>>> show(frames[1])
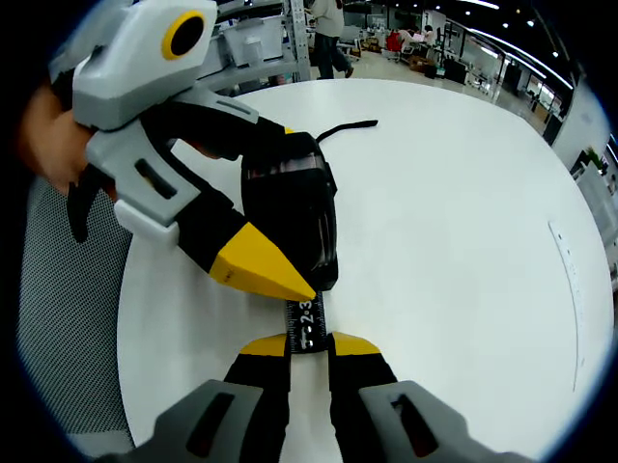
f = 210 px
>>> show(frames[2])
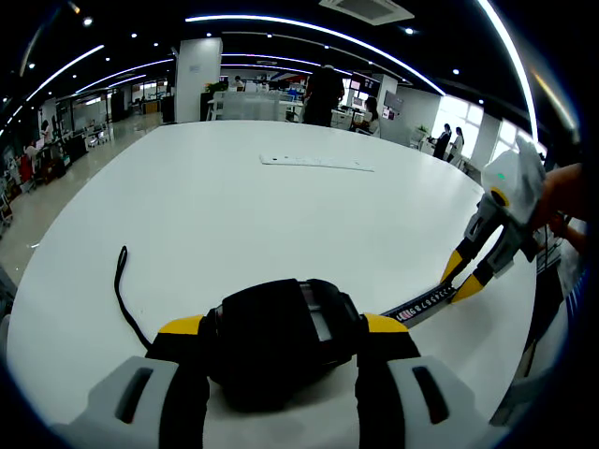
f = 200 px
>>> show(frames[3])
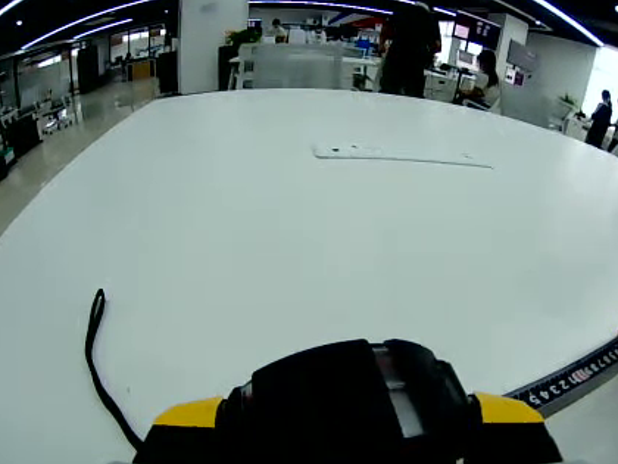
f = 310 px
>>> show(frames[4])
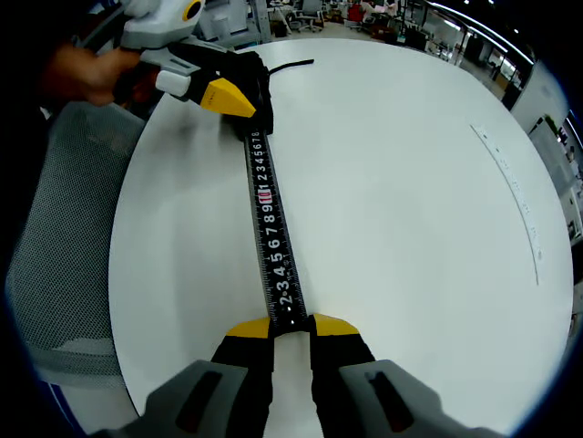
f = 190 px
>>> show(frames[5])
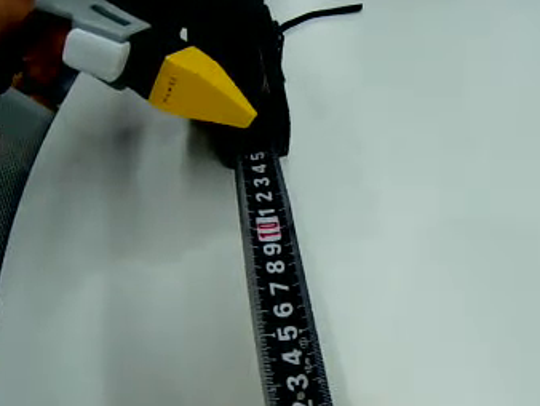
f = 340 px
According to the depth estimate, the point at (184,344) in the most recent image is 141 millimeters from the camera.
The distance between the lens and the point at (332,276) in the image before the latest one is 134 millimeters.
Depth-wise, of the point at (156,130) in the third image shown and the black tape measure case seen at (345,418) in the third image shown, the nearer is the black tape measure case seen at (345,418) in the third image shown.
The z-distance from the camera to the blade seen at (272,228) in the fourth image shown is 129 millimeters.
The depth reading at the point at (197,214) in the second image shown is 237 millimeters.
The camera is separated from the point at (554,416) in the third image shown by 117 millimeters.
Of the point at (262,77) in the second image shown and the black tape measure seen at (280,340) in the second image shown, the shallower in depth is the black tape measure seen at (280,340) in the second image shown.
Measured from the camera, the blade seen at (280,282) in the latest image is 128 millimeters away.
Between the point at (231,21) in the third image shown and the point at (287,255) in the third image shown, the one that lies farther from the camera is the point at (231,21) in the third image shown.
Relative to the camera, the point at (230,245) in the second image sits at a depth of 205 millimeters.
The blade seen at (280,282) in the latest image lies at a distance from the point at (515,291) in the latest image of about 110 millimeters.
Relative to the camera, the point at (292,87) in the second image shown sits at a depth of 4729 millimeters.
